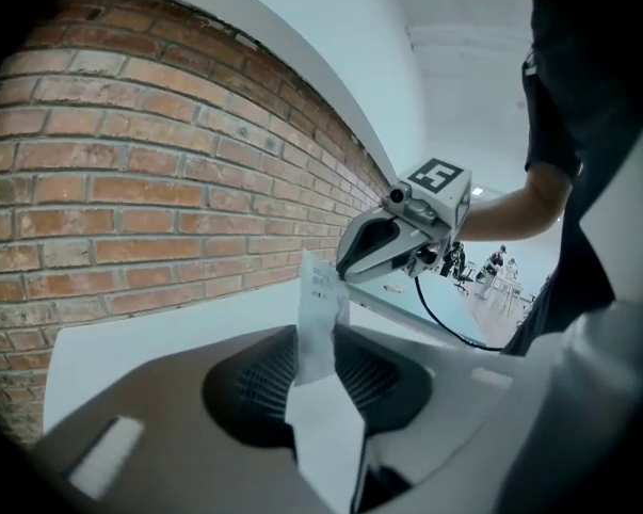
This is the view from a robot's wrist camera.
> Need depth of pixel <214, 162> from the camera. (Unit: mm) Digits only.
283
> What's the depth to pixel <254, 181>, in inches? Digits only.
15.0
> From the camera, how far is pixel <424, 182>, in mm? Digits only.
159
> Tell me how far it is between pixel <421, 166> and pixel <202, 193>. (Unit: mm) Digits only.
411
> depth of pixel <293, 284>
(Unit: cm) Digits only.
63.1
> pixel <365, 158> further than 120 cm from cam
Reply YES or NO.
NO
